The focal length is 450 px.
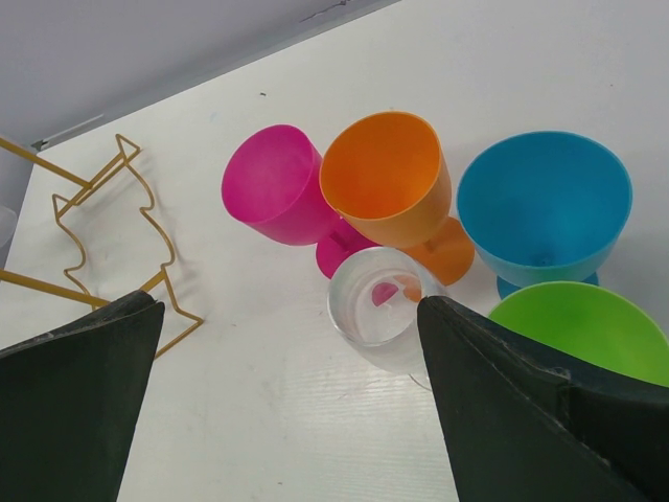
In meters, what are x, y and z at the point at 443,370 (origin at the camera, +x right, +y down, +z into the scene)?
(0.030, 0.033, 0.129)

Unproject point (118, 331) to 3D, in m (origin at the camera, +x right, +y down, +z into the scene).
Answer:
(-0.055, 0.020, 0.110)

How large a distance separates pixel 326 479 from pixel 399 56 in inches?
18.37

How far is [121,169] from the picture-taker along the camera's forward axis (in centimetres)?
69.7

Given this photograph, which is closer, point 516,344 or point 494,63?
point 516,344

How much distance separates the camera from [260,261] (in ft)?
1.70

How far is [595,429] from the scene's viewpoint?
67mm

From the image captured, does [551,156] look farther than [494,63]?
No

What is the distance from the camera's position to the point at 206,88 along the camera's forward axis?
2.232 feet

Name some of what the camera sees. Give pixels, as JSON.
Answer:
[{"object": "standing clear glass", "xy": [375, 309]}]

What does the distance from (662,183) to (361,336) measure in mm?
295

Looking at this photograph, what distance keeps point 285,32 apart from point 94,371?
2.115 ft

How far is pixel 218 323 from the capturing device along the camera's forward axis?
1.677 feet

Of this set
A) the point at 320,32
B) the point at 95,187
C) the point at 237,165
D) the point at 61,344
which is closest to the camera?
the point at 61,344

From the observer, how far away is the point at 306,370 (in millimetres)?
448

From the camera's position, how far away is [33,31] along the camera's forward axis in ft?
2.06

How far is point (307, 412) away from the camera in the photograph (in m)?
0.43

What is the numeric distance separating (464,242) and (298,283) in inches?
6.92
